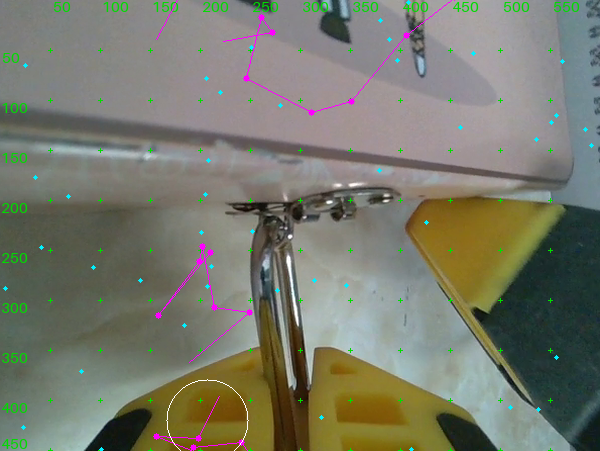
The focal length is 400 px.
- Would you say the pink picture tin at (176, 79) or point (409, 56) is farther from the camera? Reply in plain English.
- The farther one is point (409, 56).
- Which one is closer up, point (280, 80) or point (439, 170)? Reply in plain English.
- Should be point (280, 80).
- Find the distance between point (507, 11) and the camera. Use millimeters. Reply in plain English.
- It's about 107 mm away.
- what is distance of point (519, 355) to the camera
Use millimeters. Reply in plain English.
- Its depth is about 100 mm.
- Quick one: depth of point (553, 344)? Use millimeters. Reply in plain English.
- Somewhere near 98 mm.
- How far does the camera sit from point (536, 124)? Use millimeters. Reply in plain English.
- Somewhere near 115 mm.
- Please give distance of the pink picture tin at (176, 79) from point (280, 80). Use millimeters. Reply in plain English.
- Just about 15 mm.
